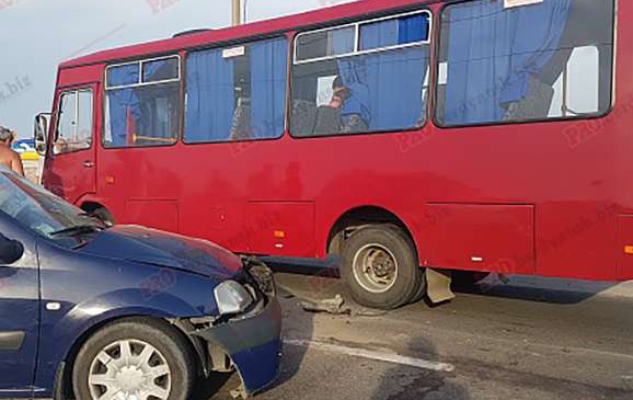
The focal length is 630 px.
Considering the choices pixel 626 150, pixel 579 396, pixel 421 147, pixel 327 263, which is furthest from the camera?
pixel 327 263

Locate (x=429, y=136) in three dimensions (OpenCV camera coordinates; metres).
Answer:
(1.09, -0.61, 6.13)

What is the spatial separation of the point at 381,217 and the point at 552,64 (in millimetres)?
2193

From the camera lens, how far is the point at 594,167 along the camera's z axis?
17.4 ft

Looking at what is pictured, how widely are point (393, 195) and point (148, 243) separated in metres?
3.11

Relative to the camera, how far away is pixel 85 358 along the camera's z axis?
11.0 ft

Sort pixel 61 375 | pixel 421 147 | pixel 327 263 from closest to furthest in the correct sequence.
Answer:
1. pixel 61 375
2. pixel 421 147
3. pixel 327 263

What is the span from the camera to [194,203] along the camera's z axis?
7.86 meters

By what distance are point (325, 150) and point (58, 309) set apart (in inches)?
156

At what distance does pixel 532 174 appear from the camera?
556 centimetres

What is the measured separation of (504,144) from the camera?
570 centimetres

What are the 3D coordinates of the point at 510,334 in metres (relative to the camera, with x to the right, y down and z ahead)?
(1.71, 1.19, 5.68)

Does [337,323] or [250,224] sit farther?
[250,224]

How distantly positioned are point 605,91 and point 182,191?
4949 mm

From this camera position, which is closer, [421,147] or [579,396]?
[579,396]

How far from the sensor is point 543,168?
5517mm

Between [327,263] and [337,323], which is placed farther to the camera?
[327,263]

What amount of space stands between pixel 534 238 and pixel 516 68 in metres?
1.52

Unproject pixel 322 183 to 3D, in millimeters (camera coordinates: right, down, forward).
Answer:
(62, -178, 6791)

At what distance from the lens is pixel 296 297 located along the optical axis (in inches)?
279

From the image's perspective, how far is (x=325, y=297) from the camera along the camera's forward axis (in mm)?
7110

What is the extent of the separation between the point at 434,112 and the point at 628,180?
180 centimetres

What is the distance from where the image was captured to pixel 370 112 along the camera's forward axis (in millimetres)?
6556
